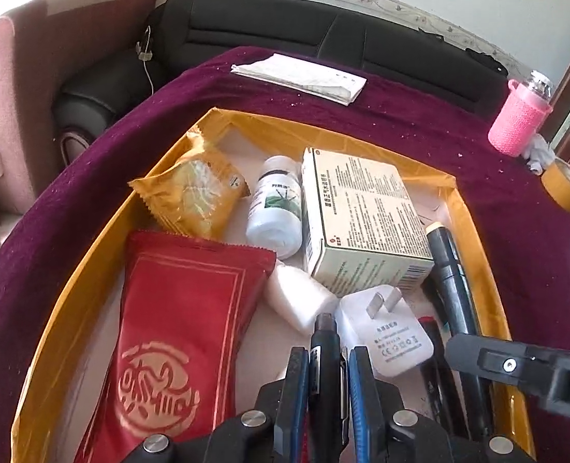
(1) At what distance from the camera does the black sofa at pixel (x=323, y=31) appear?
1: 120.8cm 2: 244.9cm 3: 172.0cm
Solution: 1
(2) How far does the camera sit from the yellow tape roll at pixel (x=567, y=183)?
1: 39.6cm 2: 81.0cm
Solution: 1
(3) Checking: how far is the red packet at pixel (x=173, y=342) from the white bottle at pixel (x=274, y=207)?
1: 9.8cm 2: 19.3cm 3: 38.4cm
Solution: 1
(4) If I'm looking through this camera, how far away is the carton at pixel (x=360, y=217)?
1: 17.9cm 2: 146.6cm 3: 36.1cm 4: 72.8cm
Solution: 1
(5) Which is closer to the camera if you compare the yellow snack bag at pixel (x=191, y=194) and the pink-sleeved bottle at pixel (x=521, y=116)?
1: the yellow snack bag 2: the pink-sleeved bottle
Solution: 1
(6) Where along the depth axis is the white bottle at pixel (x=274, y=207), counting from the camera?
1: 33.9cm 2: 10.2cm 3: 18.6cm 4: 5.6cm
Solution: 3
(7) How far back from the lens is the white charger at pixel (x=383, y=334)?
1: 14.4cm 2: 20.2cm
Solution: 1
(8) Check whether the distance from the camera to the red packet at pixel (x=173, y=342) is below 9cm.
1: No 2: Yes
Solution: 1
